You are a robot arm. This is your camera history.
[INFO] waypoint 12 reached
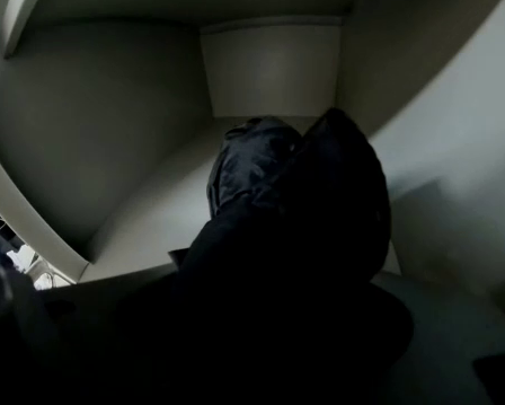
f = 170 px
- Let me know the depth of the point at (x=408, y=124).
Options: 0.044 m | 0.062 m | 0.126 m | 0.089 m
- 0.089 m
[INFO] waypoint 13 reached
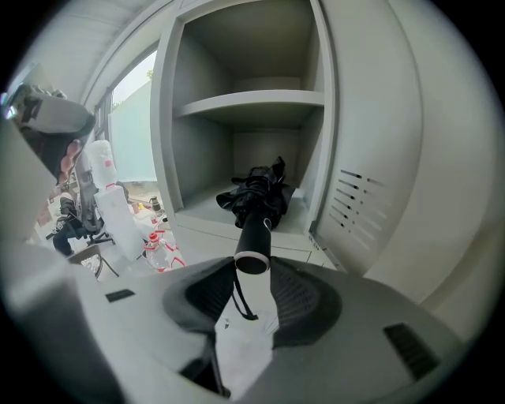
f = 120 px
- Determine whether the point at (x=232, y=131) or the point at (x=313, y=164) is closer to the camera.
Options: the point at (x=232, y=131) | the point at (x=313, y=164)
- the point at (x=313, y=164)
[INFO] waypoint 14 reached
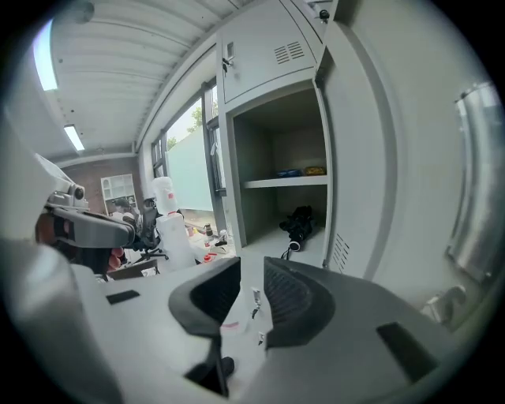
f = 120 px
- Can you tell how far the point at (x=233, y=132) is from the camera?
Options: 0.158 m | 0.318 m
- 0.318 m
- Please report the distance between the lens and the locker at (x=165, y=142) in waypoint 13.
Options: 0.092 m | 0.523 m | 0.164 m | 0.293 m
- 0.164 m
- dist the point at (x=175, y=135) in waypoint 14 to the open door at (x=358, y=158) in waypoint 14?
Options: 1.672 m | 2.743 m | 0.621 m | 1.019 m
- 2.743 m
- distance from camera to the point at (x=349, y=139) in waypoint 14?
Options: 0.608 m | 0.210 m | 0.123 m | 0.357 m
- 0.123 m
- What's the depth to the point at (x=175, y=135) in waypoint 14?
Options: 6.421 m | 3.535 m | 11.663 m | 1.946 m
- 1.946 m
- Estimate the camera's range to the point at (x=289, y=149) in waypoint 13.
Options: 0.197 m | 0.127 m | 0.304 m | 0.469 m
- 0.469 m
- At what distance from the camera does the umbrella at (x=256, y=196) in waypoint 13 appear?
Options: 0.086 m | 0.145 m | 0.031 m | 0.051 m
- 0.145 m
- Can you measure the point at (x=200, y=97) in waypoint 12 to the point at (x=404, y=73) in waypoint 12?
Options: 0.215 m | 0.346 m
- 0.346 m
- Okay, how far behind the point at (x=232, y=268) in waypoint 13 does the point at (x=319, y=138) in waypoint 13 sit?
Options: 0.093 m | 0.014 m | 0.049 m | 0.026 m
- 0.093 m
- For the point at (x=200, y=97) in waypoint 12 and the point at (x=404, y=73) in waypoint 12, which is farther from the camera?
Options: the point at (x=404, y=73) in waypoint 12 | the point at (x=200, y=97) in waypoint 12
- the point at (x=200, y=97) in waypoint 12
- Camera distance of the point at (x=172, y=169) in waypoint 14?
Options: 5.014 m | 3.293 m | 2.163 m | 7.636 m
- 2.163 m
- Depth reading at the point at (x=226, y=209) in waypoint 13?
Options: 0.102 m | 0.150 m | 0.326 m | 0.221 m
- 0.221 m
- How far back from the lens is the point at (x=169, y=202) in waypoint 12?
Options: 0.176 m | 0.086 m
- 0.176 m
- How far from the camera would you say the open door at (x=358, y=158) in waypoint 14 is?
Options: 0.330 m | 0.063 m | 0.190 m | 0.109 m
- 0.109 m
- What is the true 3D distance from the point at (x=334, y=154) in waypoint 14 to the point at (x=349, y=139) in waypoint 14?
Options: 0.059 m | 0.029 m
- 0.059 m
